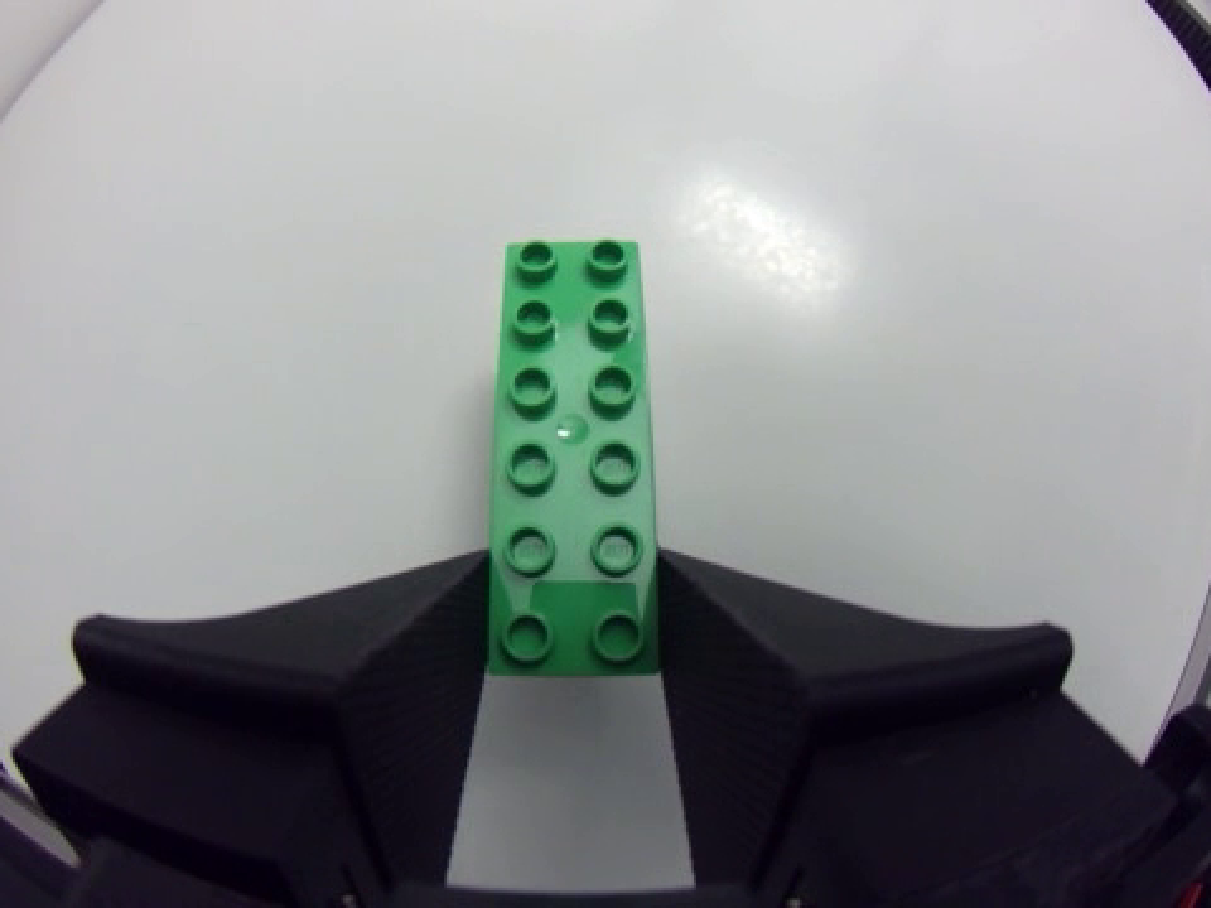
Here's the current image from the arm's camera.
width of the green brick at (571, 467) in scene (m)	0.030
distance camera to the green brick at (571, 467) (m)	0.107
